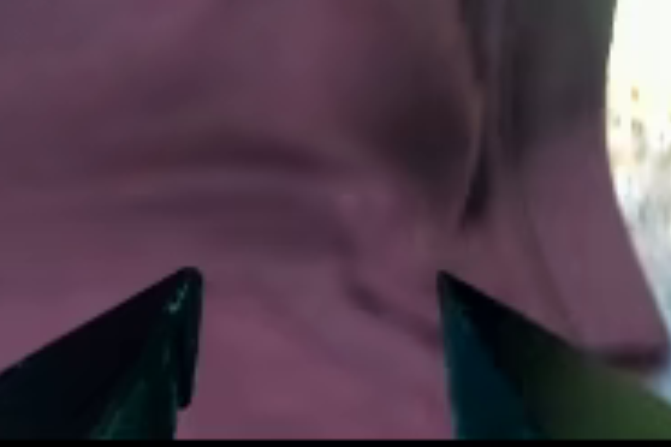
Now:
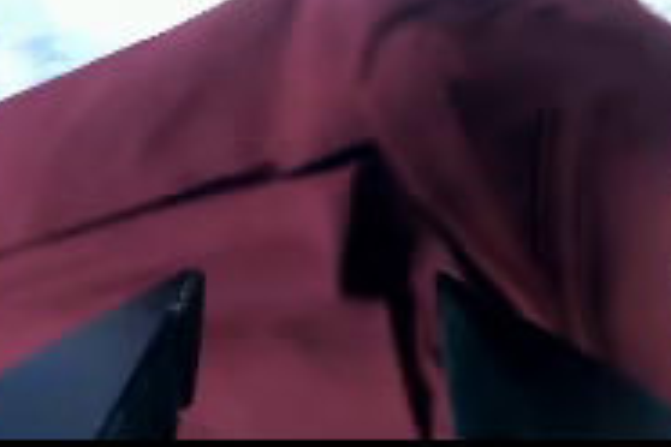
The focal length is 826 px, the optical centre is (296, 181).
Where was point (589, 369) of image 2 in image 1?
on the gripper
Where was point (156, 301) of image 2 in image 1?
on the gripper
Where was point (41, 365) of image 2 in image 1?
on the gripper
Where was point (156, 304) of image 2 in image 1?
on the gripper
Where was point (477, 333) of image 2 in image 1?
on the gripper
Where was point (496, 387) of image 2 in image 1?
on the gripper
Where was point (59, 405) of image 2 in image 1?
on the gripper
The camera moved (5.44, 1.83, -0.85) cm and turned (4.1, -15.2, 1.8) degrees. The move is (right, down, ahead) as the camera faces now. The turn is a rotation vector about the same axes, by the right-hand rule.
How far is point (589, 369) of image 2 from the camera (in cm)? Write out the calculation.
In image 1: it moves with the camera, so can't triangulate
Depth ≈ 12.1 cm
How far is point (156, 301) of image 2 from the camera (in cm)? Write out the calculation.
In image 1: it moves with the camera, so can't triangulate
Depth ≈ 14.7 cm
